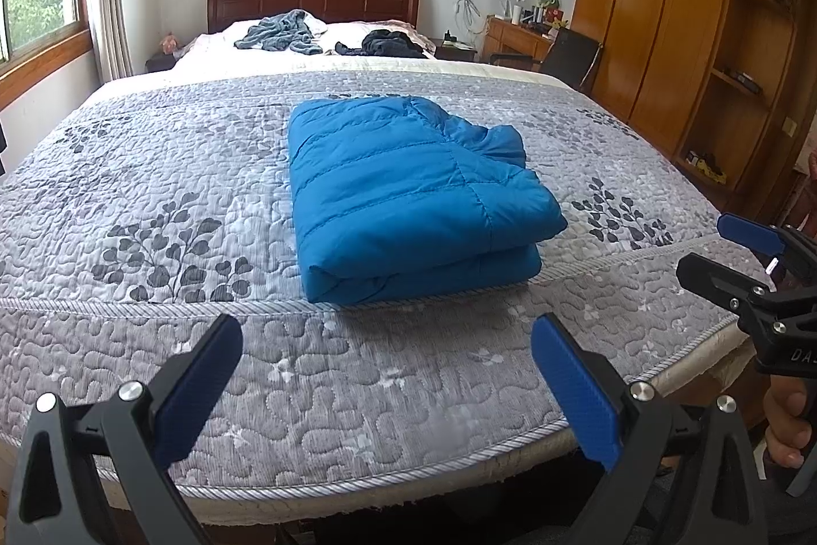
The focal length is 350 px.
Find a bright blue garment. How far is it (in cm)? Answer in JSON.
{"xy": [412, 200], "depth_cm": 27.9}
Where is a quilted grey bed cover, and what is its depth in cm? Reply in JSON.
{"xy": [143, 221], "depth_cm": 34.6}
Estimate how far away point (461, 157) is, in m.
0.323
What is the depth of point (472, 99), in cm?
72.5
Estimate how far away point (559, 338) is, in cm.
9.6
